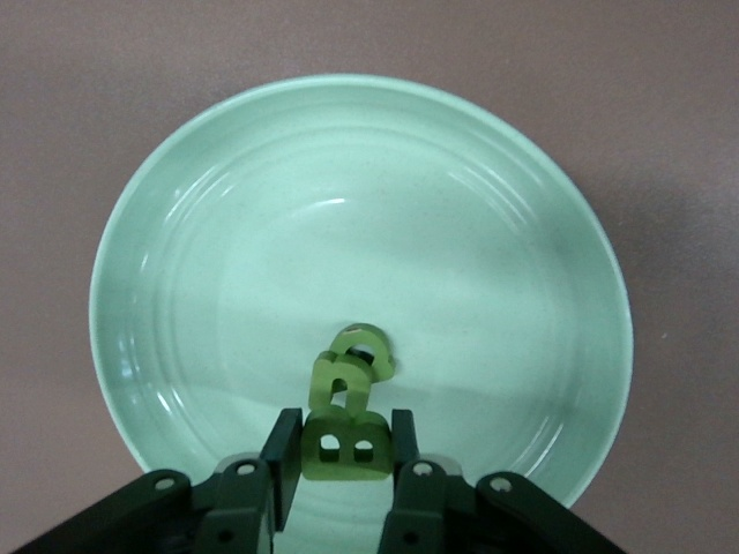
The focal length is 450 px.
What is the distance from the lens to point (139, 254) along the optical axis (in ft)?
0.567

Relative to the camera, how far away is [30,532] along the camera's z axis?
0.240 m

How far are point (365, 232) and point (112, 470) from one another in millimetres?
178

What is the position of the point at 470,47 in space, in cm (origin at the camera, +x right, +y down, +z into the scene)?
(3.4, -8.3, 15.7)

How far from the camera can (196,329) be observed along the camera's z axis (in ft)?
0.624

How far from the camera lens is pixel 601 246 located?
14.1cm

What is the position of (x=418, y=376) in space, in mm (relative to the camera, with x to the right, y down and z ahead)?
(19, 39, 186)

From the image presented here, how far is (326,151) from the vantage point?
16.5 centimetres

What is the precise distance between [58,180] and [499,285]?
0.616 ft

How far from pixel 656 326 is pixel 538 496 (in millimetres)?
104

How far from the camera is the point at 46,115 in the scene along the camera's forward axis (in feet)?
0.596

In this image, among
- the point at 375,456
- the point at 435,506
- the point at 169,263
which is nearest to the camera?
the point at 435,506

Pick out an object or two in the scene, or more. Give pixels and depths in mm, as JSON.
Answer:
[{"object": "green plate", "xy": [151, 231], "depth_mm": 171}]

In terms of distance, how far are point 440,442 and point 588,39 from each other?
163 millimetres

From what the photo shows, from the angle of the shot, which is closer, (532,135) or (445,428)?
(532,135)

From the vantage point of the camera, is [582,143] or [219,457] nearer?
[582,143]

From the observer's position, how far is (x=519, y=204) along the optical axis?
0.520ft

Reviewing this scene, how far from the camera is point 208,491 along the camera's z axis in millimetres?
115
